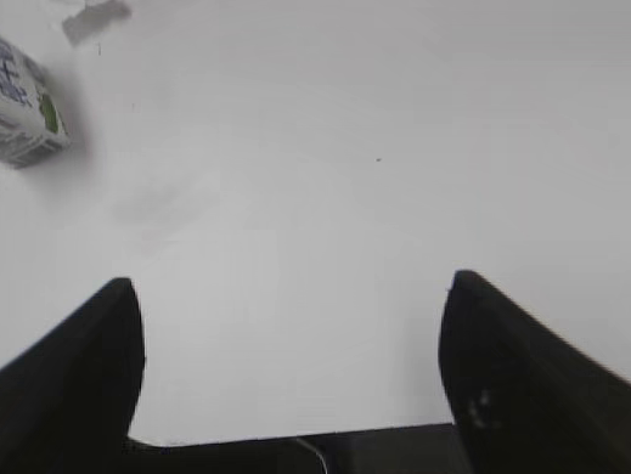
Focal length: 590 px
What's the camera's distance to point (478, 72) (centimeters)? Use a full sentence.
The range from the camera to point (478, 72) is 33.9 cm.
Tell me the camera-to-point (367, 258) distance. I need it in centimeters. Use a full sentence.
Seen from the camera, point (367, 258) lies at a depth of 33.6 cm.
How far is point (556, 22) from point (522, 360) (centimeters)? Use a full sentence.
From point (556, 22) to point (522, 360) it is 30.3 cm.
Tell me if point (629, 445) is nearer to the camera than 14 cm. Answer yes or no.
Yes
